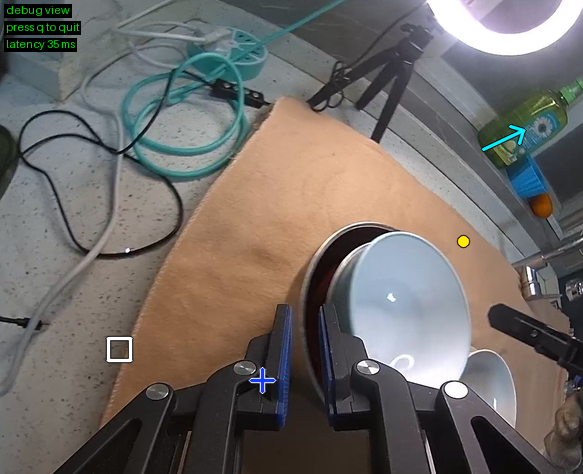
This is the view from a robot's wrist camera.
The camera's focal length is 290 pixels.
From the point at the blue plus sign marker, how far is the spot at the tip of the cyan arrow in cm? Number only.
59
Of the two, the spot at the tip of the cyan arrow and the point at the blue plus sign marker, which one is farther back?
spot at the tip of the cyan arrow
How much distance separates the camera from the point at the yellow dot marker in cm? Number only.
38
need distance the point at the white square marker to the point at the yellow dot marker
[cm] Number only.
45
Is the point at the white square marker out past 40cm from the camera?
no
